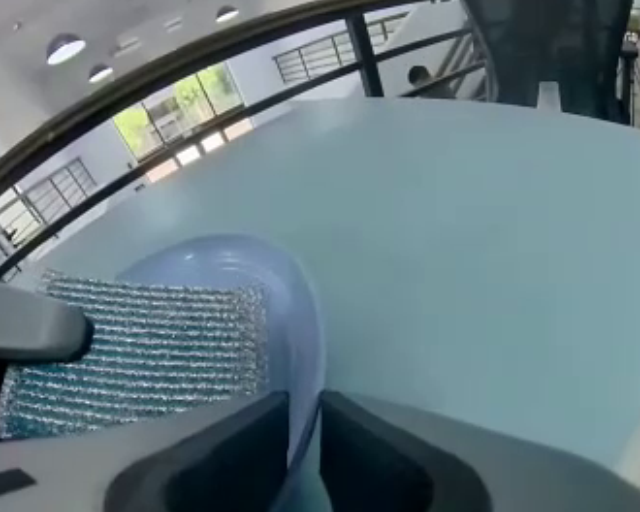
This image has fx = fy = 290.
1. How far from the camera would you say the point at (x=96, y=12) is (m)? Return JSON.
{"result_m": 3.38}
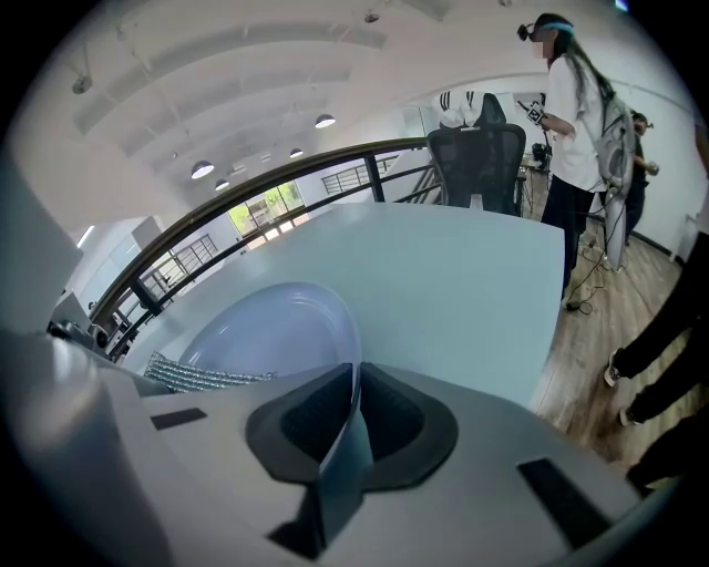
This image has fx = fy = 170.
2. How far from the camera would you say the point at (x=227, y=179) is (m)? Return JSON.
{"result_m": 4.35}
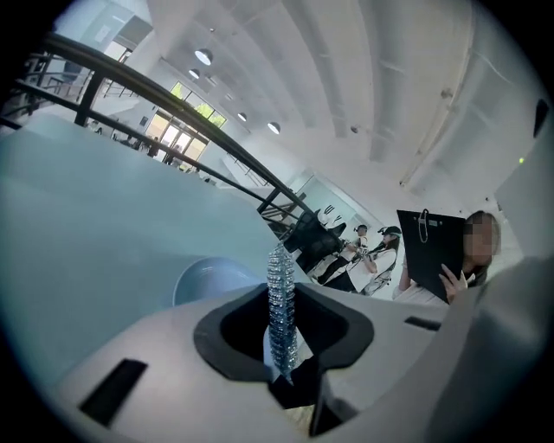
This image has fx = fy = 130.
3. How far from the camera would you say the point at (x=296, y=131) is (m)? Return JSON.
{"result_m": 4.84}
